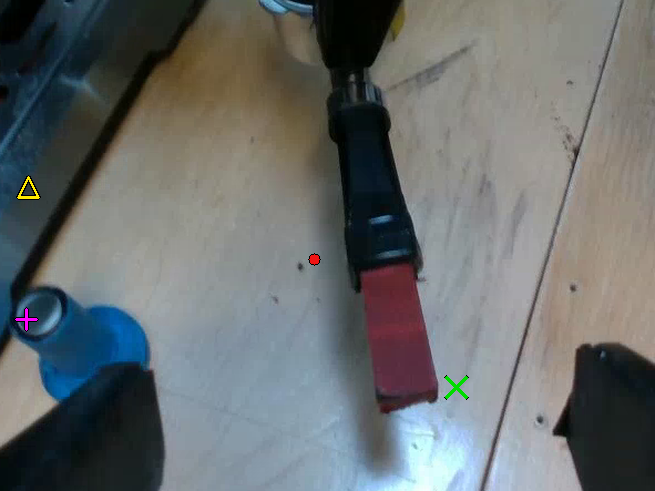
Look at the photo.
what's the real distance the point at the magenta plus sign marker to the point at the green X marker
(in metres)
Estimated: 0.193 metres.

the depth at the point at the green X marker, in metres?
About 0.322 metres from the camera.

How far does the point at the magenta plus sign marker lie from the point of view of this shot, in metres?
The depth is 0.275 metres.

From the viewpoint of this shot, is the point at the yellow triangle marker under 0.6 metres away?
yes

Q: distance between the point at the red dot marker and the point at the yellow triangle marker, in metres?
Just about 0.143 metres.

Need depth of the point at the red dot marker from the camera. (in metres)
I'd estimate 0.355 metres.

